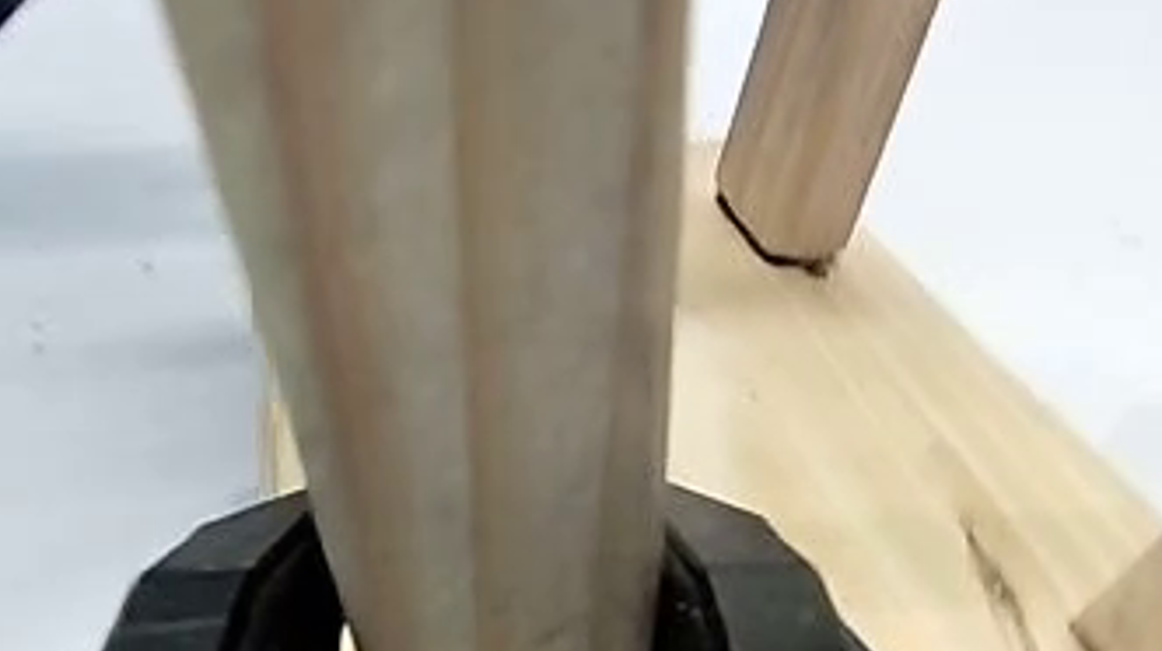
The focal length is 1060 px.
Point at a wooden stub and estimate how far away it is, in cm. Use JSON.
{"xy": [852, 8], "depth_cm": 23.0}
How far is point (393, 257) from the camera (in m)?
0.06
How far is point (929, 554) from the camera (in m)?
0.18
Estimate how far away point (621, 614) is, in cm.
7.6
